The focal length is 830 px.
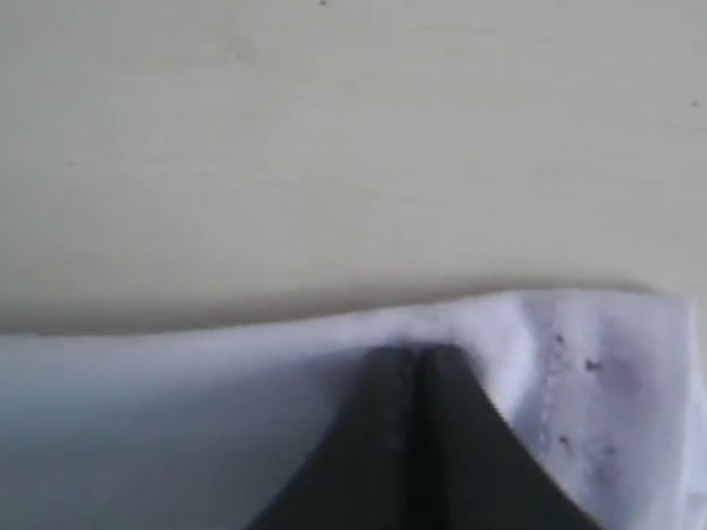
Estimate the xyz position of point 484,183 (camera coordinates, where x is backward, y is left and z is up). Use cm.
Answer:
(-11.8, -1.9, 1.2)

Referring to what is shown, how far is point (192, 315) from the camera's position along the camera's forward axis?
0.12m

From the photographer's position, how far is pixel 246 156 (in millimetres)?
122

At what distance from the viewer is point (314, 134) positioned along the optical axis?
121 millimetres

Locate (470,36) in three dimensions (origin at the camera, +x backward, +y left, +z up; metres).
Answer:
(-0.119, -0.017, 0.033)

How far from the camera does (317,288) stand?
0.12 m

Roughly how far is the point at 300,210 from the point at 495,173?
2.9 centimetres

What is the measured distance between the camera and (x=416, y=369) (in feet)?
0.36

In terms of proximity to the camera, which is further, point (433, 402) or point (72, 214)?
point (72, 214)

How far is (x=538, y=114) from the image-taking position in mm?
117

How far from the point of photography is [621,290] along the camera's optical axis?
0.12m

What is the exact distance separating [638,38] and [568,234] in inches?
1.19

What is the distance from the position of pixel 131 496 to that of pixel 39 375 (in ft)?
0.07

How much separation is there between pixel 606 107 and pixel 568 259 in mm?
23

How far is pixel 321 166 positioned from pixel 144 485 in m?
0.05

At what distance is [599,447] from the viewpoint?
11.4 centimetres

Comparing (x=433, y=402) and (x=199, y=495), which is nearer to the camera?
(x=433, y=402)

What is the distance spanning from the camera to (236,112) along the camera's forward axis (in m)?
0.12

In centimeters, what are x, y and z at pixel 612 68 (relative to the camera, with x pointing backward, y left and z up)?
(-11.6, -3.7, 2.8)

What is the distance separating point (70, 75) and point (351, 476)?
0.248 feet

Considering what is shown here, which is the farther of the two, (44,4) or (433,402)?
(44,4)
